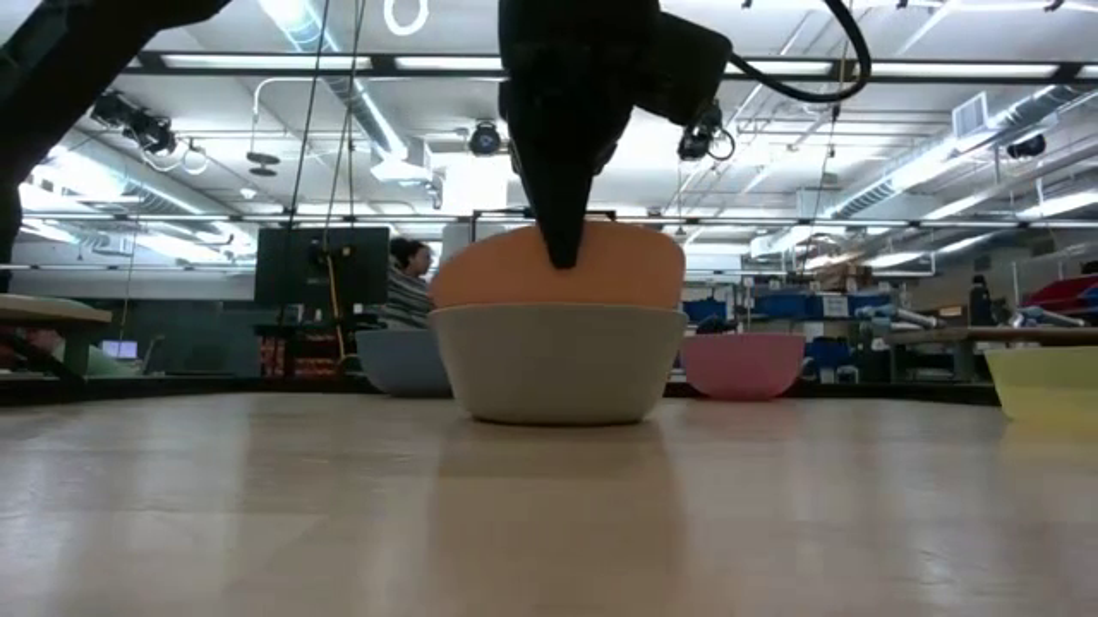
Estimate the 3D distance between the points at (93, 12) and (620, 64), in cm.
32.7
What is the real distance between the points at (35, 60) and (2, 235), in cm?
12.7
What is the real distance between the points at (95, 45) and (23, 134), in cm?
7.6
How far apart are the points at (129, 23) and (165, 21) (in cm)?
2.1
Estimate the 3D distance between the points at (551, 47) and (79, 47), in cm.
30.8
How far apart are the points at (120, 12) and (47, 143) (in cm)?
10.5
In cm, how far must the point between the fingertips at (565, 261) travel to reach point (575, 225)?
2.1
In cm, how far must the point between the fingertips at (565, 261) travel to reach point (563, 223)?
2.1
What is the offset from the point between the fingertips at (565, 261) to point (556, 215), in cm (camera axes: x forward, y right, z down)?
-1.2, -0.5, -2.2
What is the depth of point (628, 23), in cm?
20.6
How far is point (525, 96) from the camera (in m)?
0.31
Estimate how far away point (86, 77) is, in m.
0.37
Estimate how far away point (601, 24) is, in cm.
20.6
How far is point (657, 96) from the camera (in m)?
0.31
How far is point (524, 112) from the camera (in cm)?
25.9
